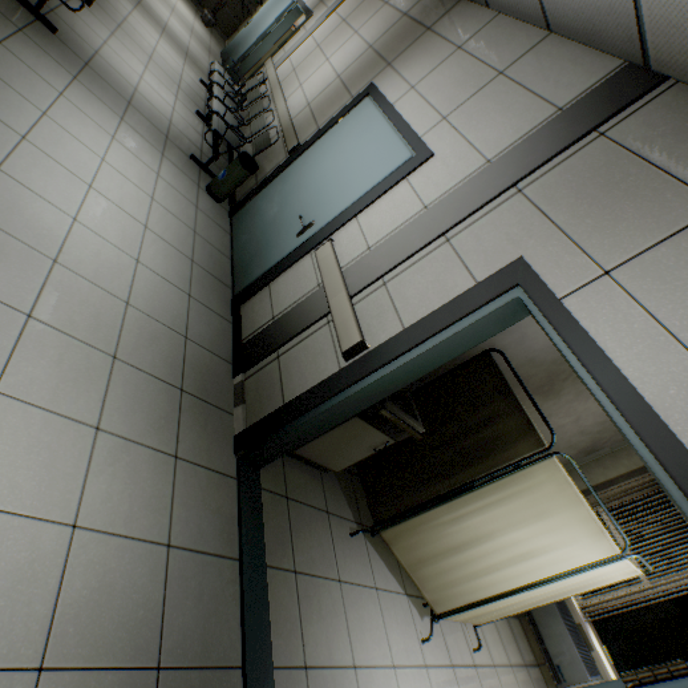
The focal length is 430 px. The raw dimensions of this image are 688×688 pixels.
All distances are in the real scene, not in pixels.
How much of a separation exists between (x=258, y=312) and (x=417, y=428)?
164 cm

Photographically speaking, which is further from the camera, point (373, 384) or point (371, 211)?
point (371, 211)

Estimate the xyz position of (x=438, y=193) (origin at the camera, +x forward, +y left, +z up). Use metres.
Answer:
(3.00, -0.66, 1.07)

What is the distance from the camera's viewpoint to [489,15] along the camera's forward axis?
373 centimetres

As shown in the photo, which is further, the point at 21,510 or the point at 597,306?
the point at 597,306

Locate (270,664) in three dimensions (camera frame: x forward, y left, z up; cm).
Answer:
(229, 40, -168)

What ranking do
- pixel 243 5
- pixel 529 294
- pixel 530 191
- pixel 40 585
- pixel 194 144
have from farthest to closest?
pixel 243 5 > pixel 194 144 > pixel 530 191 > pixel 529 294 > pixel 40 585

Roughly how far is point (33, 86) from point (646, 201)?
14.2ft

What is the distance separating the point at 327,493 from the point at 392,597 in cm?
99

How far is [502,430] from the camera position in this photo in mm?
3437

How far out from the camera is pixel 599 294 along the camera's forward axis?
2020 millimetres

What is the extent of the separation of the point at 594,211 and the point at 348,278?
1.53m

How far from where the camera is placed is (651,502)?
5820mm

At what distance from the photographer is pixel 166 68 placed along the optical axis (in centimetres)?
611

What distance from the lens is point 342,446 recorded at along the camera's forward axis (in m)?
3.45

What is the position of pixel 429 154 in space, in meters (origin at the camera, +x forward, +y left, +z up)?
(3.23, -0.64, 1.45)

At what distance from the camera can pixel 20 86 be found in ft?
10.0

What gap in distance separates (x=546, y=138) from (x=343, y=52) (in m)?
4.05

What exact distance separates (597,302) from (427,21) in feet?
13.1

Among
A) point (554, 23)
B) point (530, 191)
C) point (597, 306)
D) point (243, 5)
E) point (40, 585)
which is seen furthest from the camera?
point (243, 5)

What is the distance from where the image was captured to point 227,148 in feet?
21.2

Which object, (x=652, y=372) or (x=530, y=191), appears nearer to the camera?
(x=652, y=372)

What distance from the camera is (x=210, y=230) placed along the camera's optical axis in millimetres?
4448
